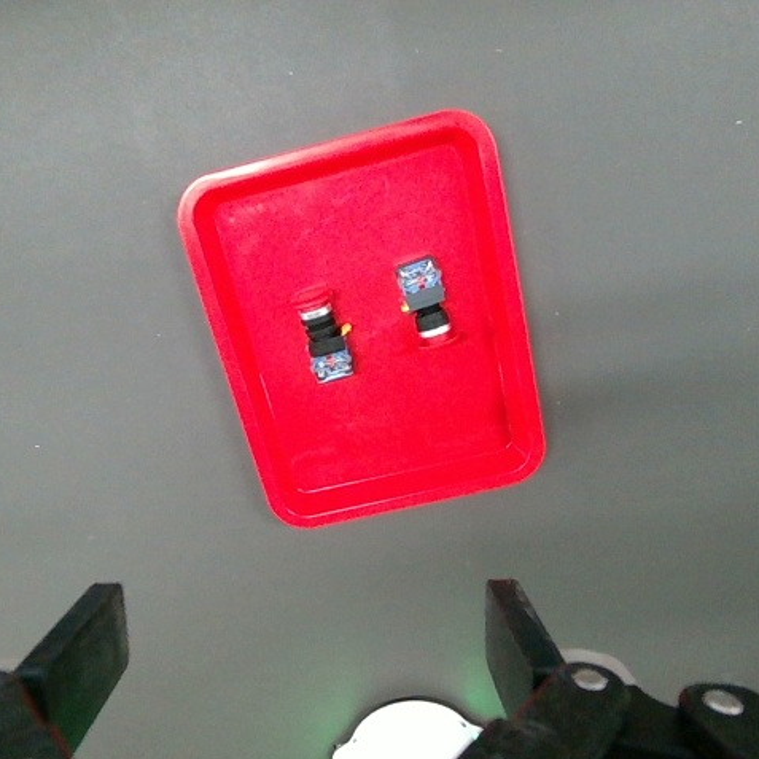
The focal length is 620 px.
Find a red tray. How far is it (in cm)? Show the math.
Location: (432, 422)
Edge pixels: (327, 144), (417, 503)
Size in pixels = √((417 - 327)² + (503 - 144)²) = 370 px
Physical size ≈ 33.1 cm
Distance = focal length × physical size / size in pixels = 620 × 33.1 / 370 = 55.5 cm
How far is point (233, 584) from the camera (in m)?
0.648
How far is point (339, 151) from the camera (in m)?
0.494
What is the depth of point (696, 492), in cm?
61.0
